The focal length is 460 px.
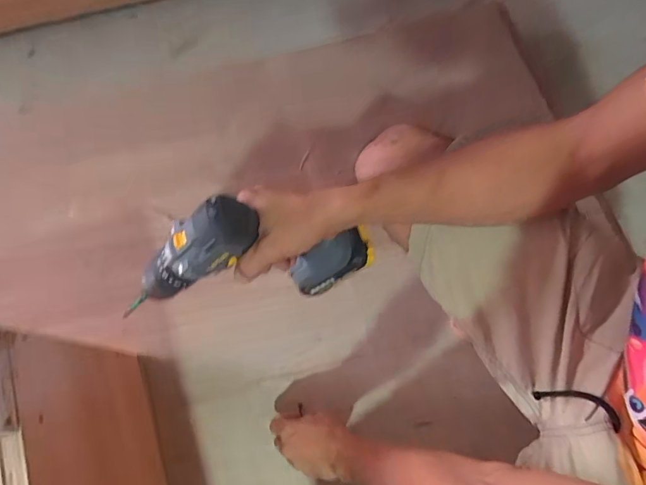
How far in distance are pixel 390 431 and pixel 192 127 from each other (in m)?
0.747

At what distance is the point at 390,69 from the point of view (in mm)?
919

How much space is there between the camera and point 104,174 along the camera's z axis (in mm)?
902

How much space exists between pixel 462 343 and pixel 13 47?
122.5cm

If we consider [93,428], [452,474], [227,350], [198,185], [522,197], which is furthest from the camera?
[198,185]

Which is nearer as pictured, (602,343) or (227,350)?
(602,343)

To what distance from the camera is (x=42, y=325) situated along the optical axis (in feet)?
2.512

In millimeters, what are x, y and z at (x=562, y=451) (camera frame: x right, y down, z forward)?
(231, 202, 445)

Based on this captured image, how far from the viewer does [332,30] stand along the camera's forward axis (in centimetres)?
140.0

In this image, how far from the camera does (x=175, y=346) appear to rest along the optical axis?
77.5 centimetres

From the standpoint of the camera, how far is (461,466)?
414 millimetres

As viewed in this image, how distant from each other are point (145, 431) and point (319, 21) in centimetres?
117.8

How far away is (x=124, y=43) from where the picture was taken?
1.154 meters

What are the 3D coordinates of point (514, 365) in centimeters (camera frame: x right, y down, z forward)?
(20.9, 13.4, 50.2)

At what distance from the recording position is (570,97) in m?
1.119

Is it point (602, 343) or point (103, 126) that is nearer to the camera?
point (602, 343)

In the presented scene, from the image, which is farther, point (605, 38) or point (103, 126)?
point (605, 38)

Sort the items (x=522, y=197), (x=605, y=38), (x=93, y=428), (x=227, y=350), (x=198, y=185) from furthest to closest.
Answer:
(x=605, y=38) → (x=198, y=185) → (x=227, y=350) → (x=93, y=428) → (x=522, y=197)

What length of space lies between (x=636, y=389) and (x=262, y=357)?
1.711 ft

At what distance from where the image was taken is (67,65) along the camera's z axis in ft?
3.848

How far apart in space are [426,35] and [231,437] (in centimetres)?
84.1

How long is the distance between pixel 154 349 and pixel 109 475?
8.61 inches

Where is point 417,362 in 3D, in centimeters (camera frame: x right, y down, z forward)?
(15.4, 19.6, 75.0)
